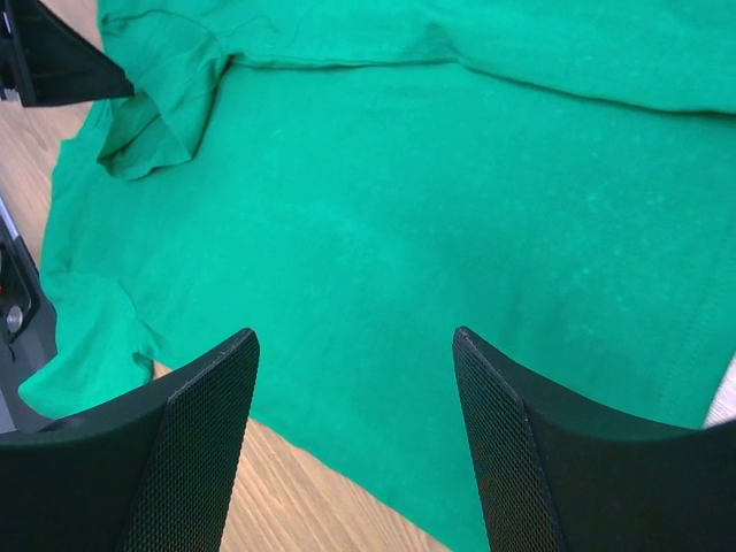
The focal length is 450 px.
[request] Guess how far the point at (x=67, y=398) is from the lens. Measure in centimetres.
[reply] About 43.3 cm from the camera.
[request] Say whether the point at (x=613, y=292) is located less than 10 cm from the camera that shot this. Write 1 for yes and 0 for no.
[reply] 0
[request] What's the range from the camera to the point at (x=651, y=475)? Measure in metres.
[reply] Its depth is about 0.048 m.
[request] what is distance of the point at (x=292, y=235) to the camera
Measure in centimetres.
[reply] Roughly 33.1 cm from the viewpoint.
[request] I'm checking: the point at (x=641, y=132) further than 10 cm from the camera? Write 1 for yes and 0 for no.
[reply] 1
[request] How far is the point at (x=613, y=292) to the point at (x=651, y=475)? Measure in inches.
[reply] Looks like 8.0 in.
